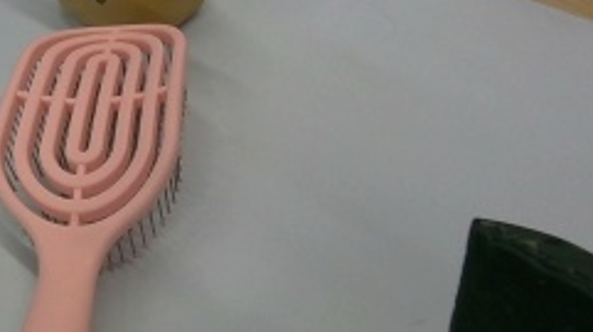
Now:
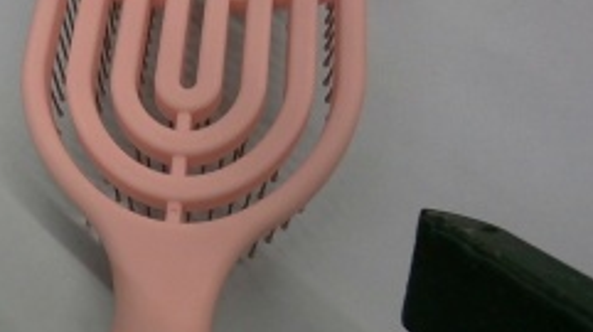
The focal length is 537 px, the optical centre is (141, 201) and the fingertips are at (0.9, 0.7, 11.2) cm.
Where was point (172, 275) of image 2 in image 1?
[70, 255]
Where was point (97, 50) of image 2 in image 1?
[32, 136]
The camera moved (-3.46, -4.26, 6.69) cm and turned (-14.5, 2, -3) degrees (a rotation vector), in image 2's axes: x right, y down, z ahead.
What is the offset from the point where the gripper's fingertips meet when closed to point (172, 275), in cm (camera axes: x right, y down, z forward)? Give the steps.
In image 1: (70, 255)
Lens distortion: small
Without the rotation = (70, 255) rotated by (14.5, -2, 3) degrees = (51, 114)
Parallax in y = 114 - 275 = -161 px
Pixels from centre = 114 - 201 = -87 px
Depth = (focal length · move down - pixels from centre · move ahead) / parallax = (537 · (-4.26) - (-87) · 6.69) / (-161) = (-2287.62 - (-582.03)) / (-161) = -1705.59 / (-161) = 10.6 cm
Right of the camera = (x - centre x) · depth / focal length = (172 - 141) · 10.6 / 537 = 0.6 cm
Down from the camera = (y - centre y) · depth / focal length = (275 - 201) · 10.6 / 537 = 1.5 cm
From the fingertips = (right, down, depth) - fingertips = (0.6, 1.5, 10.6) - (0.9, 0.7, 11.2) = (-0.3, 0.8, -0.6) cm
Would closing now pinch that exact spot? yes
